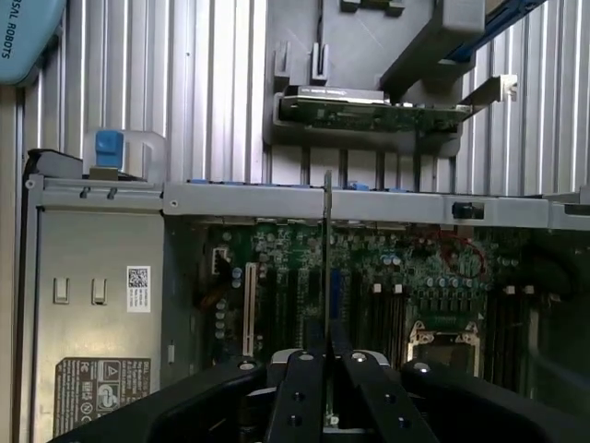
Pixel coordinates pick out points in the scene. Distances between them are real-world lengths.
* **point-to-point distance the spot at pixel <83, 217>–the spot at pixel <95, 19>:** 266 mm
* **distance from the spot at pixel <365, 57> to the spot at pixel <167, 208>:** 277 mm
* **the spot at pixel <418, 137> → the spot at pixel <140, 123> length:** 279 mm
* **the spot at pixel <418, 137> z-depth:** 370 mm
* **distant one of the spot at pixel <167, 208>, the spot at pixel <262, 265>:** the spot at pixel <262, 265>
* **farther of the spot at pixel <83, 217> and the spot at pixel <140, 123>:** the spot at pixel <140, 123>
